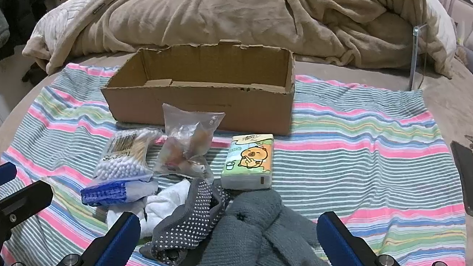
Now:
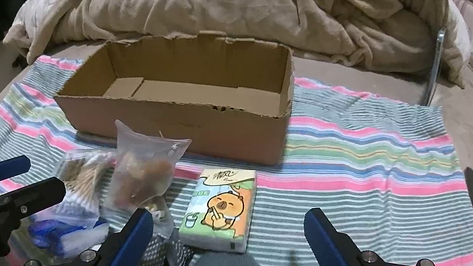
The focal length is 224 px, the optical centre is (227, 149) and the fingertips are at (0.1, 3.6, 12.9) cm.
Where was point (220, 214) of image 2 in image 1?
[251, 159]
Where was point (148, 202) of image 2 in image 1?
[193, 159]
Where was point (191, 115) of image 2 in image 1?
[223, 96]
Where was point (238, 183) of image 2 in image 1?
[261, 141]
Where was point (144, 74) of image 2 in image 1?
[172, 76]
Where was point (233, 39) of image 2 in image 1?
[246, 46]
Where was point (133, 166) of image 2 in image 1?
[181, 134]
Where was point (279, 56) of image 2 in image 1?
[282, 57]
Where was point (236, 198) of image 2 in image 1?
[261, 149]
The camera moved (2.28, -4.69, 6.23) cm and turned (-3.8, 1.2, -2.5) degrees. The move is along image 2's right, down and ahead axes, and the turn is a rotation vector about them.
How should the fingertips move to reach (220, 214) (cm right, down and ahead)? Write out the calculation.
Match in image 1: (251, 159)
Lens distortion: small
With the camera's turn undone = (251, 159) rotated by (3.8, -1.2, 2.5) degrees = (246, 145)
Disparity in y = 145 - 214 = -69 px
Pixels from centre = 145 - 149 = -4 px
Depth = (focal length * move down - pixels from centre * move ahead) / disparity = (224 * (-4.69) - (-4) * 6.23) / (-69) = (-1050.56 - (-24.92)) / (-69) = -1025.64 / (-69) = 14.9 cm
Right of the camera: about -0.5 cm
Down from the camera: about 4.5 cm
Offset = (right, down, depth) - fingertips = (-0.5, 4.5, 14.9) - (0.1, 3.6, 12.9) = (-0.6, 0.9, 2.0) cm
Between the fingers? no
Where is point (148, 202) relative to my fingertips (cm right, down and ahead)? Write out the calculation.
Match in image 1: (193, 159)
Lens distortion: small
With the camera's turn undone = (193, 159) rotated by (3.8, -1.2, 2.5) degrees = (188, 143)
Disparity in y = 143 - 202 = -59 px
Pixels from centre = 143 - 149 = -6 px
Depth = (focal length * move down - pixels from centre * move ahead) / disparity = (224 * (-4.69) - (-6) * 6.23) / (-59) = (-1050.56 - (-37.38)) / (-59) = -1013.18 / (-59) = 17.2 cm
Right of the camera: about -6.5 cm
Down from the camera: about 4.4 cm
Offset = (right, down, depth) - fingertips = (-6.5, 4.4, 17.2) - (0.1, 3.6, 12.9) = (-6.6, 0.8, 4.3) cm
Between the fingers? no
